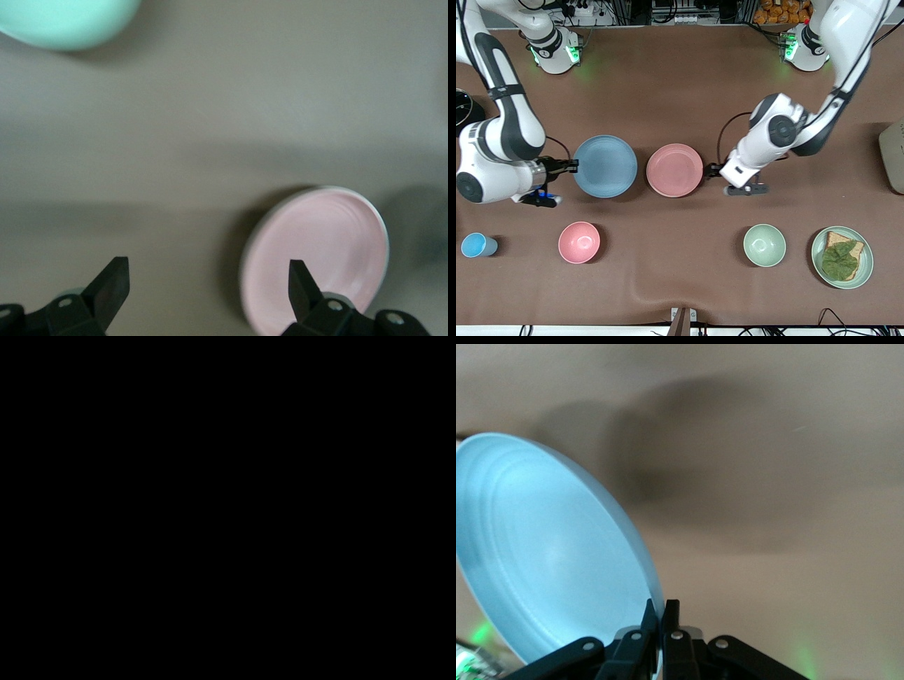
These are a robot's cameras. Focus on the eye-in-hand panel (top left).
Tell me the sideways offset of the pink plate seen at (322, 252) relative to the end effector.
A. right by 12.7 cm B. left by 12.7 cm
A
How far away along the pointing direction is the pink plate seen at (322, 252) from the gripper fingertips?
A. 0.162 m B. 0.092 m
A
